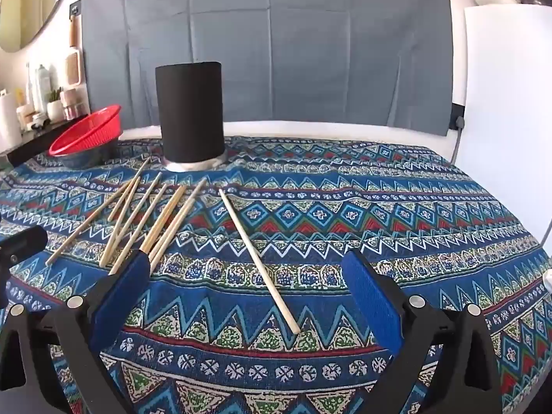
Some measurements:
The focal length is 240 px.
<question>Which half of the frame is the worse place to drop a tool that must not touch the tall black holder @ (188, 89), left or right?</question>
<answer>Left</answer>
<question>Pushing the tall black holder @ (188, 89) rightward: does that bring it nearer the image centre?</question>
<answer>Yes</answer>
